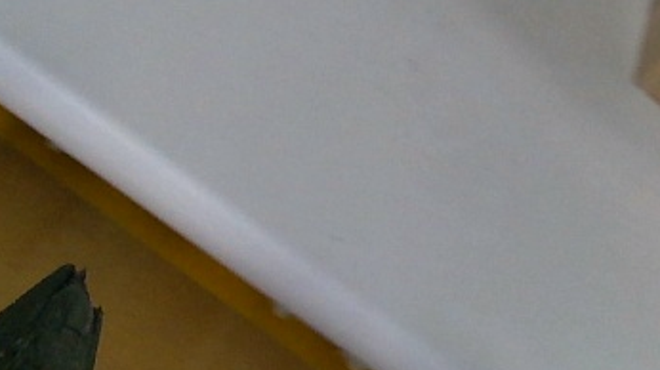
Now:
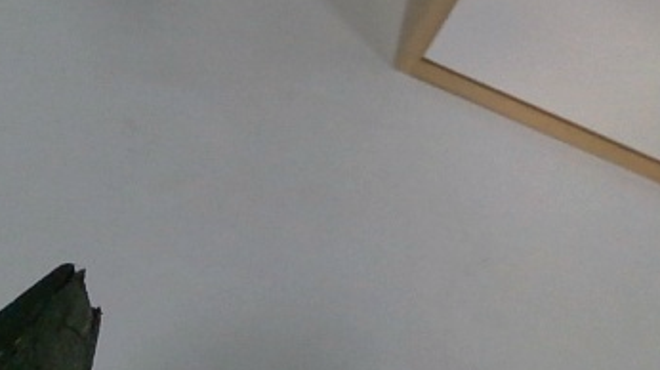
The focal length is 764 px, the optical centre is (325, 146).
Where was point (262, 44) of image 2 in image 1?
[521, 25]
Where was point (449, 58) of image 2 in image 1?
out of view
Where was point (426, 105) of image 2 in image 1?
[657, 127]
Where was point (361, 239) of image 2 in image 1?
[597, 234]
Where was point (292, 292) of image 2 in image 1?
[539, 264]
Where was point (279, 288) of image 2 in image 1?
[528, 257]
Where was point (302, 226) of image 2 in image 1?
[549, 205]
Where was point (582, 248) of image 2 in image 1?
out of view
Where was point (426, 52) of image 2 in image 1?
out of view
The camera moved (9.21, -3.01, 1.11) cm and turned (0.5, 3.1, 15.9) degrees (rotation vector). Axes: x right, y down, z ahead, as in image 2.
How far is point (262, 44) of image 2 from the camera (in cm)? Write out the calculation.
Same point in image 1: (521, 25)
Lens distortion: small
With the camera's turn undone = (521, 25) rotated by (-0.5, -3.1, -15.9) degrees = (439, -10)
Parallax in x = 439 − 262 = 177 px
Pixels from centre = 439 − 325 = 114 px
Depth = (focal length × move right − pixels from centre × move ahead) / parallax = (764 × 9.21 − 114 × 1.11) / 177 = (7036.44 − 126.54) / 177 = 6909.9 / 177 = 39.0 cm
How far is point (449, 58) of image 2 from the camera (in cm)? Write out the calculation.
Same point in image 1: out of view, so can't triangulate
Depth by eye ≈ 39.6 cm
